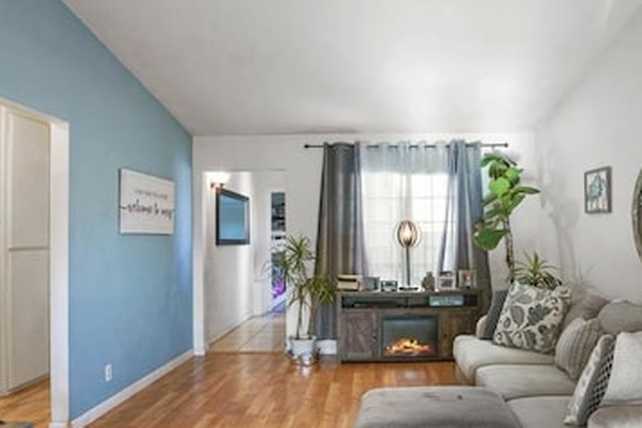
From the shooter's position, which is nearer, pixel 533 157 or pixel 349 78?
pixel 349 78

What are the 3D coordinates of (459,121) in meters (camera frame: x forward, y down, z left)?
(5.36, -0.92, -1.39)

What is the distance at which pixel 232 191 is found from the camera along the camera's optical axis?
23.6ft

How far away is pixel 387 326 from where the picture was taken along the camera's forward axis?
5278 millimetres

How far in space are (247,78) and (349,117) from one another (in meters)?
1.14

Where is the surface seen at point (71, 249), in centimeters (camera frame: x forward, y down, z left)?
(378, 24, 157)

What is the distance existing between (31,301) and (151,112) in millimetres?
1901

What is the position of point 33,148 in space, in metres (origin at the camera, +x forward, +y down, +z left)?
(5.10, -0.54, 2.40)

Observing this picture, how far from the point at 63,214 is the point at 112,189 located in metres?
0.58

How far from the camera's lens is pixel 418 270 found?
562 centimetres

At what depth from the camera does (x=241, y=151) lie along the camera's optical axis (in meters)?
6.01

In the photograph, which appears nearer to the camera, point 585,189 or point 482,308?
point 585,189

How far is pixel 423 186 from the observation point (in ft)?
18.4

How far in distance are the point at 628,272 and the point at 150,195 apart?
12.6ft

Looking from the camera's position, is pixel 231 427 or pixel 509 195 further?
pixel 509 195

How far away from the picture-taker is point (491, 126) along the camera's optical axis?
544cm

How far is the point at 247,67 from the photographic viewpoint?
177 inches

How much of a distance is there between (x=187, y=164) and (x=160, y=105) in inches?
32.5

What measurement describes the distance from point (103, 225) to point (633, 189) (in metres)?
3.70

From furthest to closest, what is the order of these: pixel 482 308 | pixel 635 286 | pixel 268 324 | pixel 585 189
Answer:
pixel 268 324
pixel 482 308
pixel 585 189
pixel 635 286

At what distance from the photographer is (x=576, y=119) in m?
4.48

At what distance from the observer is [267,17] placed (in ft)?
12.5

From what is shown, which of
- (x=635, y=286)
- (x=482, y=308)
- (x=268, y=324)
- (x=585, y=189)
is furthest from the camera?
(x=268, y=324)
